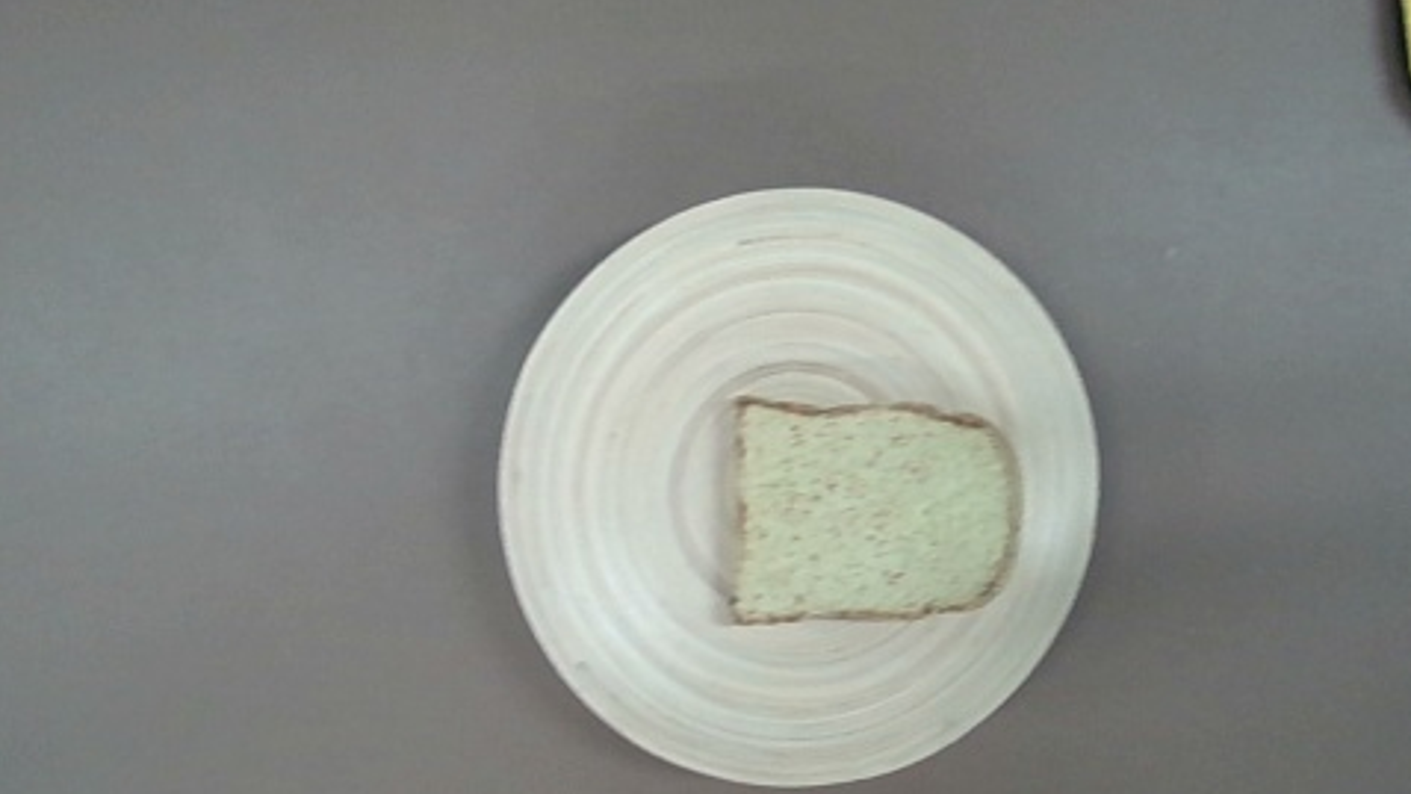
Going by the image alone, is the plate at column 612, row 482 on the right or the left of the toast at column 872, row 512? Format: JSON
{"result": "left"}
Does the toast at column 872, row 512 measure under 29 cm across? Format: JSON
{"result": true}
